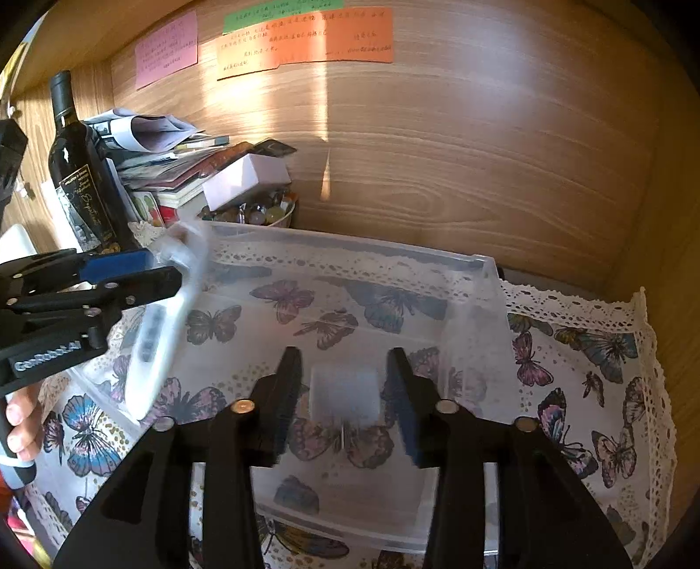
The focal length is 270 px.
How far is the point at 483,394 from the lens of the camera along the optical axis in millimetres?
161

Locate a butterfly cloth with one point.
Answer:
[592, 373]

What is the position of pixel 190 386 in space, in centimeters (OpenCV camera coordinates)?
(-11.4, 7.3, 16.1)

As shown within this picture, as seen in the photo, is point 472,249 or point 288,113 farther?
point 472,249

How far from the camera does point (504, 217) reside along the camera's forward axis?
0.827ft

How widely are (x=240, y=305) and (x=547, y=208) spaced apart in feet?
1.062

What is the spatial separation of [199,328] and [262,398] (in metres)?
0.157

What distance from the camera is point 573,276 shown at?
0.840ft

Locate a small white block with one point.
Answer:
(344,389)

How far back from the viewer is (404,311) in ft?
0.722

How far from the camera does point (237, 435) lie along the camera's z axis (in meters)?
0.060

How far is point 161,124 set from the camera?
21.6 cm

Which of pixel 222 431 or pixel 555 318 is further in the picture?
pixel 555 318

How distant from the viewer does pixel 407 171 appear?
257mm

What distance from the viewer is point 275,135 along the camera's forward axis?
0.870ft

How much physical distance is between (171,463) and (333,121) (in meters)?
0.291

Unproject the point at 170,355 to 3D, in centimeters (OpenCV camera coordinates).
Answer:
(-14.4, 5.6, 17.8)

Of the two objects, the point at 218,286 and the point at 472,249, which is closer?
the point at 218,286

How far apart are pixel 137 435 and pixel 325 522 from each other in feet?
0.459
